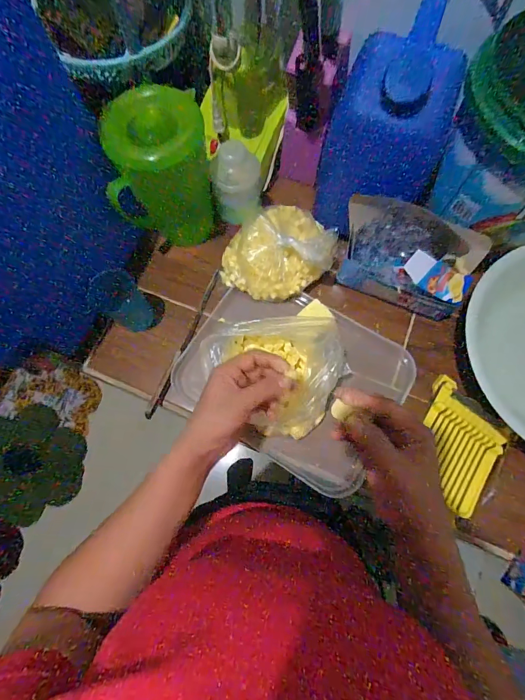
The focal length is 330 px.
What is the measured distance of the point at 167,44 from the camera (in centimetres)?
46.4

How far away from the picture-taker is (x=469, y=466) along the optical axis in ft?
1.484

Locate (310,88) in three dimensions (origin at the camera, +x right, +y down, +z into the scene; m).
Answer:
(0.071, -0.384, 0.491)

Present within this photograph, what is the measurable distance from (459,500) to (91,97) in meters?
0.708

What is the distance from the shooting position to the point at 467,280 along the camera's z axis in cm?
47.4

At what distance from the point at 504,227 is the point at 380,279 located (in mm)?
160

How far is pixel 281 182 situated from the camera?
0.581 metres

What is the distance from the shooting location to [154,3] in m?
0.426

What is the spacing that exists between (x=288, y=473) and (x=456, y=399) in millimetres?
270

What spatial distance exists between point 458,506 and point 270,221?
47.1 cm

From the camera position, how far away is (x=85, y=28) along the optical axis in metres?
0.397

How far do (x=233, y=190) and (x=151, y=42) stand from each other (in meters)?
0.216

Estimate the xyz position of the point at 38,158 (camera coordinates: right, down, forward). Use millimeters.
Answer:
(-274, -235, 410)

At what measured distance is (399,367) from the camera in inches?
20.07

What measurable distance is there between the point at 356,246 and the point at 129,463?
0.612 meters

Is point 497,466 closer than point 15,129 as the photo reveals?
No

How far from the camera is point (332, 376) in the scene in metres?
0.413

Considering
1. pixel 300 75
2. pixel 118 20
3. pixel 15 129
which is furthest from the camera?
pixel 300 75

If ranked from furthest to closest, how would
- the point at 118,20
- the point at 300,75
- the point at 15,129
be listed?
1. the point at 300,75
2. the point at 118,20
3. the point at 15,129

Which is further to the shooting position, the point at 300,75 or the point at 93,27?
the point at 300,75

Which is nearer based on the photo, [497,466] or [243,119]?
[497,466]

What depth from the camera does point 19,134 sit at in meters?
0.381

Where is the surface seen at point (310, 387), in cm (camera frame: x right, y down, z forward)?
(6.0, 4.7, 41.5)
